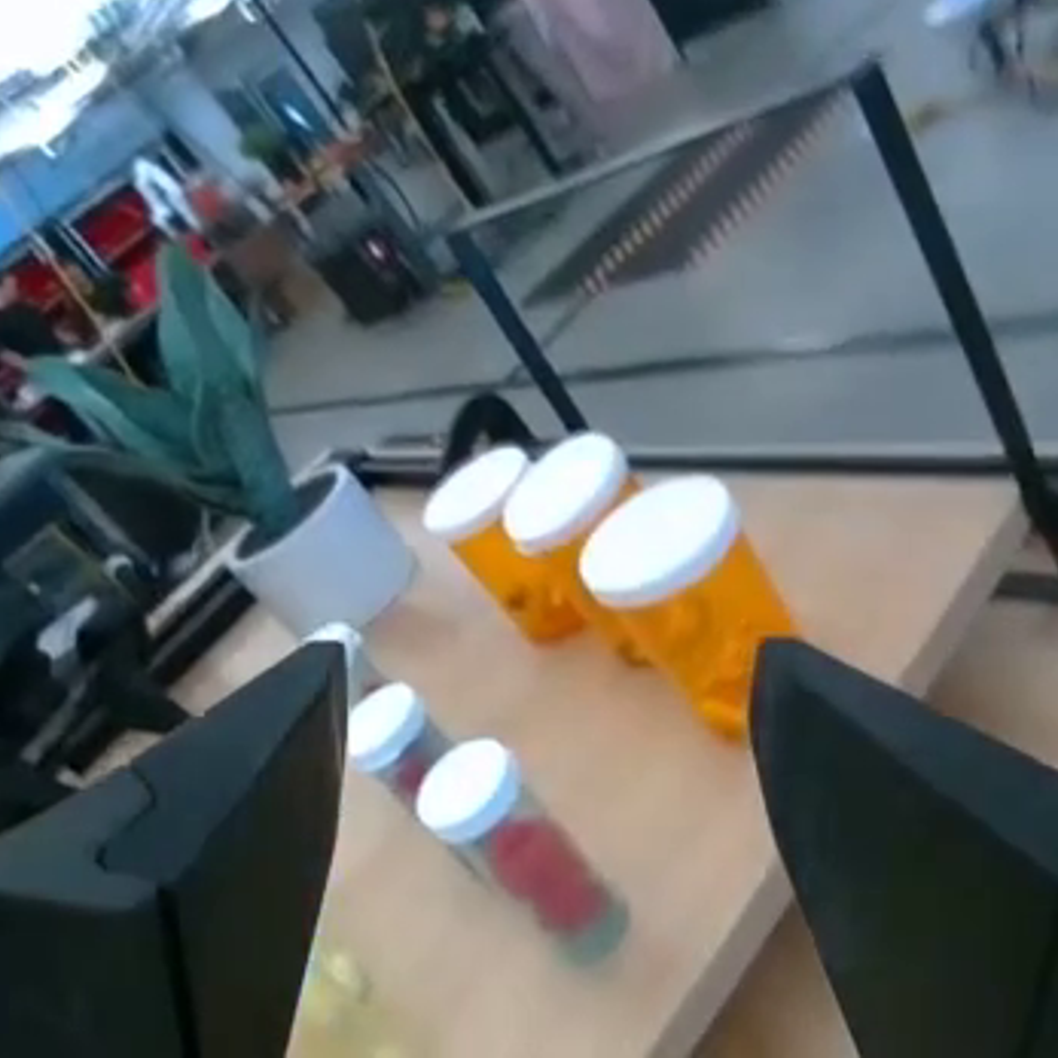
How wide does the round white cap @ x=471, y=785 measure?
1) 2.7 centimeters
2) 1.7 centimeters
1) 2.7 centimeters
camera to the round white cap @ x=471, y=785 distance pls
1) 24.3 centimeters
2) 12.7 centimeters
1) 24.3 centimeters
